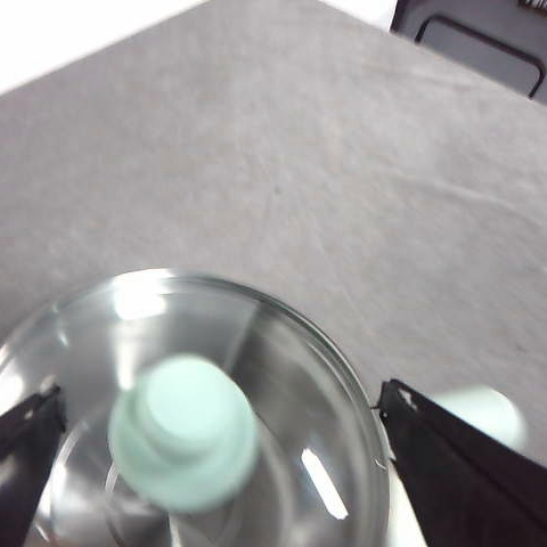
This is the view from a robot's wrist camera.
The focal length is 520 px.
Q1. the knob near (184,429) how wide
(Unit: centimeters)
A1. 5.0 cm

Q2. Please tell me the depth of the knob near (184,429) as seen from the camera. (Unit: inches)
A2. 6.0 in

